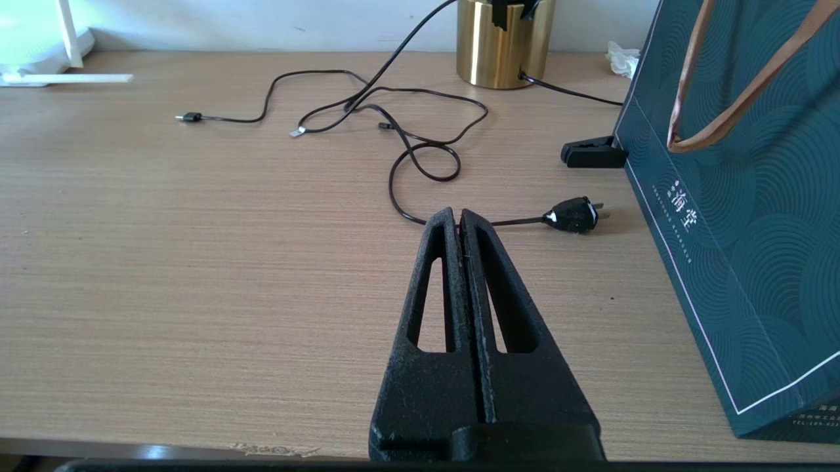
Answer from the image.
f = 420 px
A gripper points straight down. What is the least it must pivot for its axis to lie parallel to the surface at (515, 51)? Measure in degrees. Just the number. 2
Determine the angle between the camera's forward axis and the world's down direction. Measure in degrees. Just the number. 42
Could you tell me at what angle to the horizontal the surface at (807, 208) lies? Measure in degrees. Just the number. 89
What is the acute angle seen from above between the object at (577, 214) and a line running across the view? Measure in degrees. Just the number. 13
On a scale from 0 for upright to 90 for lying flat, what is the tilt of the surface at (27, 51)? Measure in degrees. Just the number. 85
